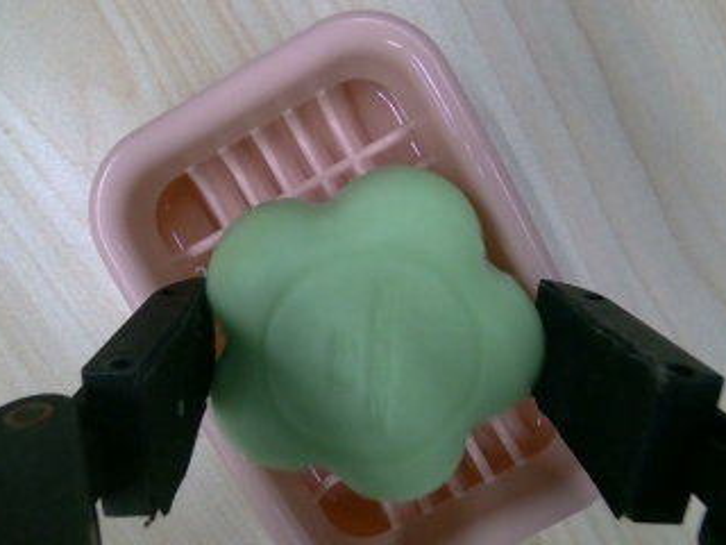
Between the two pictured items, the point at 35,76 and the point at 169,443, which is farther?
the point at 35,76

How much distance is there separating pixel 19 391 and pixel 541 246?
5.83 inches

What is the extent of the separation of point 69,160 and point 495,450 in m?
0.139

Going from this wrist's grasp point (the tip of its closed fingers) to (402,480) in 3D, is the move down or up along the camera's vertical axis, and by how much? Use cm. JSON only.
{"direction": "down", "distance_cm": 2.9}

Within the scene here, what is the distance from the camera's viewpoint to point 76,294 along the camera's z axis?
0.444 ft

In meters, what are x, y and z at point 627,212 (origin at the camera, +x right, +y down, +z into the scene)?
(0.072, -0.017, 0.141)

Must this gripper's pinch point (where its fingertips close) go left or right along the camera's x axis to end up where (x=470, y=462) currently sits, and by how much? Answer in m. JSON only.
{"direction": "right", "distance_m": 0.028}

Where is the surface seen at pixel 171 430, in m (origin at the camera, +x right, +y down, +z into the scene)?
(-0.028, 0.023, 0.070)

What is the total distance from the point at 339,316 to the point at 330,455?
32 millimetres

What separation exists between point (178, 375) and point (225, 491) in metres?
0.089

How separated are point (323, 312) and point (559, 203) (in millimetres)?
95

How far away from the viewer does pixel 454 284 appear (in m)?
0.071

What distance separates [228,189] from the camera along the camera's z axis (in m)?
0.120

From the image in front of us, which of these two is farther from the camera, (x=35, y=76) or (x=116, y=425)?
(x=35, y=76)

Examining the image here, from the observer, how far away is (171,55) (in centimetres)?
13.0

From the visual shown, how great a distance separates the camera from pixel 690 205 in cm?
14.2

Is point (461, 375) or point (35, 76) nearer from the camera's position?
point (461, 375)

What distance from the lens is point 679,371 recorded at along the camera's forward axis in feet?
0.226

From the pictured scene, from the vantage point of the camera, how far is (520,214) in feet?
0.353

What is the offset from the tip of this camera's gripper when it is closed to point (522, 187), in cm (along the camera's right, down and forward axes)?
(4.4, -3.0, 2.6)

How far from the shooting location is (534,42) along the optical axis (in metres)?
0.135

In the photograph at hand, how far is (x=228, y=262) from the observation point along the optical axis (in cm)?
7.3

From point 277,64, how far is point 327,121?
2.1 centimetres

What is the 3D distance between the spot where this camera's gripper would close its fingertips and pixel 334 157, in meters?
0.037

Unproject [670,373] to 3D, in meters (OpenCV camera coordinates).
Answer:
(0.040, 0.013, 0.067)
